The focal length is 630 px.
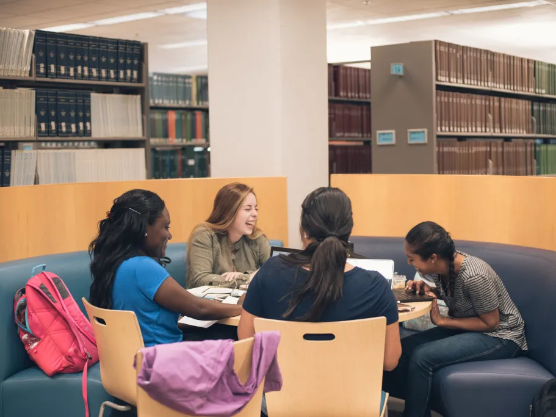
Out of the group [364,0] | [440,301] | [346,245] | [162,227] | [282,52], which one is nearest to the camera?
[346,245]

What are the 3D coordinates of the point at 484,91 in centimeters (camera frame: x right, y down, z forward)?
(208, -118, 636)

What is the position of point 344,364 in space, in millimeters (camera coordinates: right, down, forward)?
(200, 468, 1903)

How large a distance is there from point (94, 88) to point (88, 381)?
3.29 meters

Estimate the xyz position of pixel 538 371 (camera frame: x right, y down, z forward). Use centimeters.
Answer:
(110, 69, 268)

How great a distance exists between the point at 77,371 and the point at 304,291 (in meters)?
1.27

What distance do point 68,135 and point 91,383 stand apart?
9.36 feet

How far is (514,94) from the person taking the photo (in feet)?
22.6

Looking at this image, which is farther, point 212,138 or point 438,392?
point 212,138

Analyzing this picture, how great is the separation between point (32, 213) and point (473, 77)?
14.4 feet

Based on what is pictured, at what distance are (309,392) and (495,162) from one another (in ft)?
16.4

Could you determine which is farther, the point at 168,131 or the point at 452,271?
the point at 168,131

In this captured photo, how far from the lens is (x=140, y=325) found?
2323 mm

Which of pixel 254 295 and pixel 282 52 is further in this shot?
pixel 282 52

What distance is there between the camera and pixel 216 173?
14.3 ft

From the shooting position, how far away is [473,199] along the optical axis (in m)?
3.47

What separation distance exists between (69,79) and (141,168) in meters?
0.97

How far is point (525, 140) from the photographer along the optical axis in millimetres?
6940

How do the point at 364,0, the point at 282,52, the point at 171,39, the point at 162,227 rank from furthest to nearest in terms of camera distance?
the point at 171,39
the point at 364,0
the point at 282,52
the point at 162,227

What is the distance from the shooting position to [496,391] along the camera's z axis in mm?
2639

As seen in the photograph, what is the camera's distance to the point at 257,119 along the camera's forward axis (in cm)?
414

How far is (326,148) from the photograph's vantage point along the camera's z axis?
442 centimetres

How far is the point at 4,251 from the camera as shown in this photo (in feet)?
9.69
